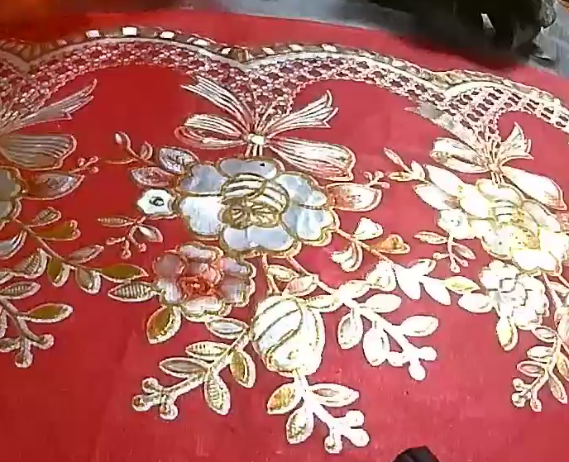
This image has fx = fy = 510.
1. Please report the distance between the lens and the spot at pixel x=464, y=202. Round it. Tell me briefly.
Approximately 19 cm.
2. Need depth of the spot at pixel x=243, y=454 from the camera. Round it. Tell me briefly.
Looks like 11 cm.
3. Using depth, how far is the spot at pixel x=464, y=202 from the spot at pixel x=243, y=454? Round it. Tell me briefly.
roughly 13 cm
4. Find the distance between the spot at pixel x=198, y=140 and the camera. Round it. Tell me briefly.
19 cm, roughly.
5. Need depth of the spot at pixel x=400, y=388 from the camera. Round it. Answer in a sentence.
The spot at pixel x=400, y=388 sits about 13 cm away.
6. What distance separates the spot at pixel x=198, y=140 from the spot at pixel x=415, y=371? Round it. Tell me briefly.
Estimated: 11 cm.
